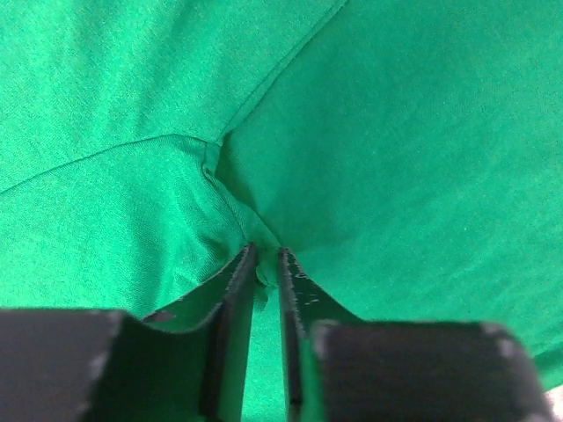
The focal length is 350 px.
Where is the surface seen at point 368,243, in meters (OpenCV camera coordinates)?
(0.039, 0.013, 0.154)

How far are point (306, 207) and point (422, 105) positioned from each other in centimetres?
5.9

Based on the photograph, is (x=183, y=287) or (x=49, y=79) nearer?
(x=49, y=79)

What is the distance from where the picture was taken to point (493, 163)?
0.14 m

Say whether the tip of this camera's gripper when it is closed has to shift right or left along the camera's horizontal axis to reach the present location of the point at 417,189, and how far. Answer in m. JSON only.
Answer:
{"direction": "right", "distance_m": 0.063}

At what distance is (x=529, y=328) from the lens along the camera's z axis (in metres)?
0.17

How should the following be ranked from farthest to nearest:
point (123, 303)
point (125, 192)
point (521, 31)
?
point (123, 303), point (125, 192), point (521, 31)

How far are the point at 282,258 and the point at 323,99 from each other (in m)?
0.06

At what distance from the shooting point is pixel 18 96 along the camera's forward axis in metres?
0.13

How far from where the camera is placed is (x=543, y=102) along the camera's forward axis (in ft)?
0.42

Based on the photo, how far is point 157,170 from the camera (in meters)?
0.14

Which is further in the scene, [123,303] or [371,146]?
[123,303]

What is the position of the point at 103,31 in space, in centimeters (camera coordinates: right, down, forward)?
(-6.1, -6.2, 11.7)

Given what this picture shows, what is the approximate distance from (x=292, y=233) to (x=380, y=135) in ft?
0.18

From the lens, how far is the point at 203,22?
11.5 centimetres

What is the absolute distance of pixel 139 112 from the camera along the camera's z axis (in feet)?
0.42

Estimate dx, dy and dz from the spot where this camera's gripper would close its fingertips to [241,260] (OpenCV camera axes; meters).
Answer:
(-0.008, -0.001, -0.027)

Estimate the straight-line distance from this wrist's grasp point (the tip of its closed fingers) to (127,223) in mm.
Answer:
62

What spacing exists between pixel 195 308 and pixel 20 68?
0.11m

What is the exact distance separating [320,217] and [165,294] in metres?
0.08

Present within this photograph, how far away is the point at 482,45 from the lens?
11.8 centimetres

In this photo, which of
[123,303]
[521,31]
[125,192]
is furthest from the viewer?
[123,303]

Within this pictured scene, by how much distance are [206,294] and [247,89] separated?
75 millimetres

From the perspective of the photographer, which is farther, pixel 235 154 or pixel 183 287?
pixel 183 287

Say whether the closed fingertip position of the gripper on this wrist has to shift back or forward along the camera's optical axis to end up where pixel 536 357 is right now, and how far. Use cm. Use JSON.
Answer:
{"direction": "forward", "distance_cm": 3.1}

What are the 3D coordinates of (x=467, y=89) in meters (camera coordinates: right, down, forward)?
(0.069, -0.045, 0.125)

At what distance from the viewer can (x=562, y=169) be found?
138mm
